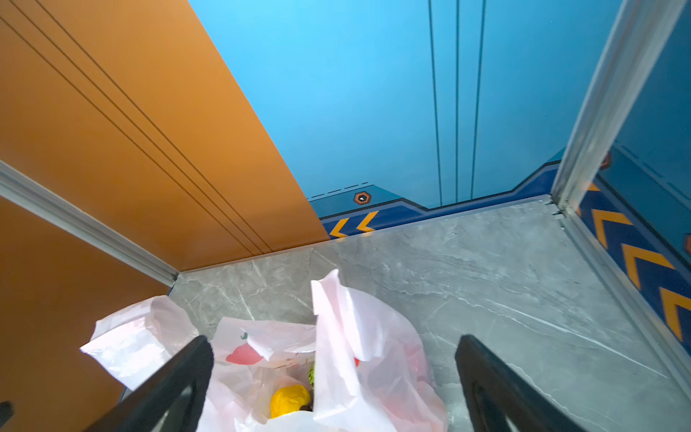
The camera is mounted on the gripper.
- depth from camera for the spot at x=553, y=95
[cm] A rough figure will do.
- 43 cm
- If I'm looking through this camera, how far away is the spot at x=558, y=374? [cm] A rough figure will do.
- 39 cm
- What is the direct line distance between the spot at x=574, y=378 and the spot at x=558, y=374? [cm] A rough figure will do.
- 2 cm
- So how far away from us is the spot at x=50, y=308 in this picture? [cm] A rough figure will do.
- 59 cm
